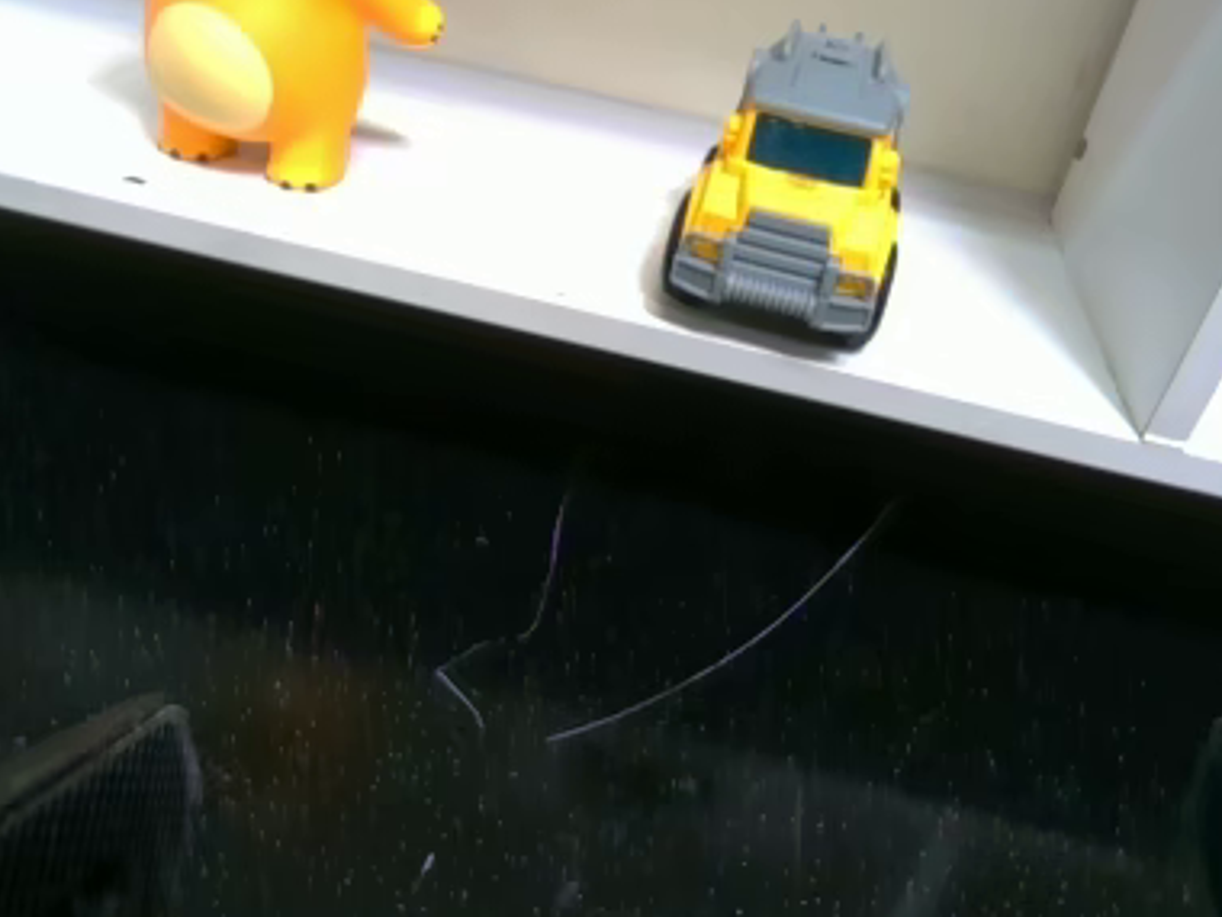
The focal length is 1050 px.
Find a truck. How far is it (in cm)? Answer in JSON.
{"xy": [811, 185], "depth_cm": 27.7}
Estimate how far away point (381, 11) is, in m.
0.306
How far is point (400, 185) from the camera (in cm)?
34.8
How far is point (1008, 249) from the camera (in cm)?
39.0
